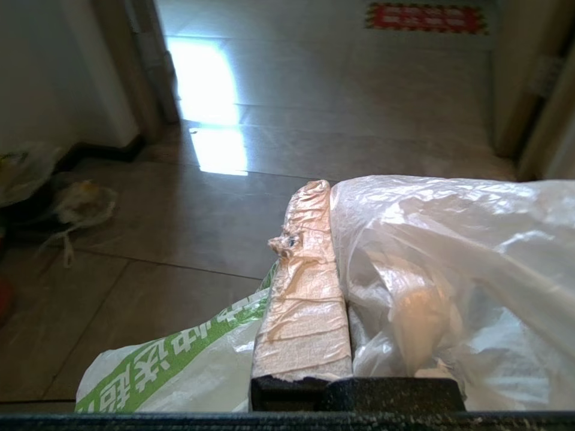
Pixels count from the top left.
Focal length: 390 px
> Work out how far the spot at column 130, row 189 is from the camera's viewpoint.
1144 millimetres.
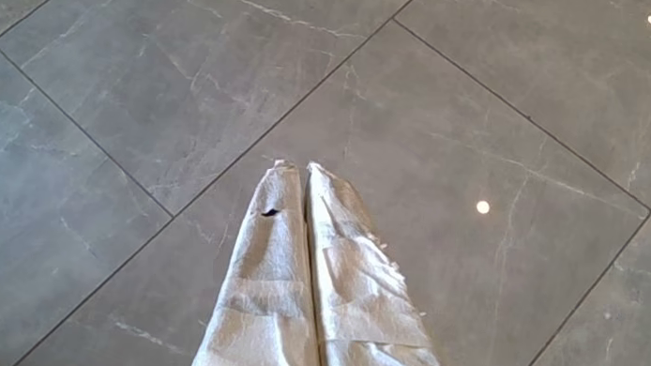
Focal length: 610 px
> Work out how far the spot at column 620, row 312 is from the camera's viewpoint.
730 millimetres.
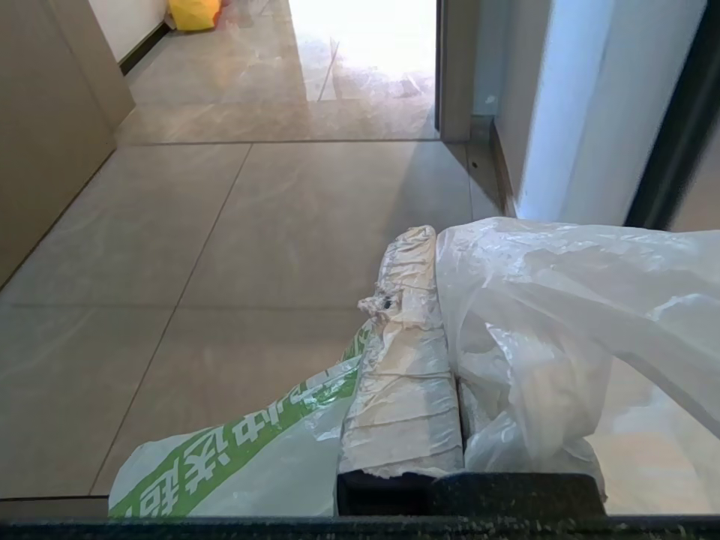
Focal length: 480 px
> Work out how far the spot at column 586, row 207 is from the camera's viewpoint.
694 millimetres.
